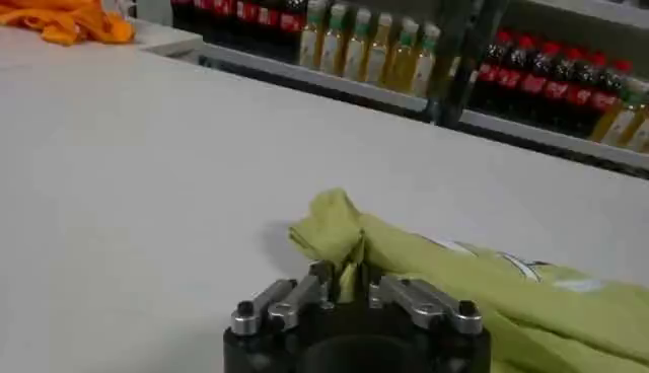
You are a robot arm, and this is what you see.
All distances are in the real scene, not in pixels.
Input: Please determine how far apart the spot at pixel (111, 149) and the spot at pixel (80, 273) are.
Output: 14.9 centimeters
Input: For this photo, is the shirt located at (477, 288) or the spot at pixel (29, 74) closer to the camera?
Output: the shirt located at (477, 288)
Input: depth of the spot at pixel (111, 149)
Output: 29.5 centimeters
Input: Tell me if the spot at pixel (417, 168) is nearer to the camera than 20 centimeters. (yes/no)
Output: no
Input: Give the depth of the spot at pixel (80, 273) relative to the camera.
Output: 18.4 centimeters
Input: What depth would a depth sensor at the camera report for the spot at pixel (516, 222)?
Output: 35.1 centimeters
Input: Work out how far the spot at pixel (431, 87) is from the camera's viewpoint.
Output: 102.0 centimeters
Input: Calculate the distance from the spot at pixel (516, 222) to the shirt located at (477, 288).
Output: 15.6 centimeters
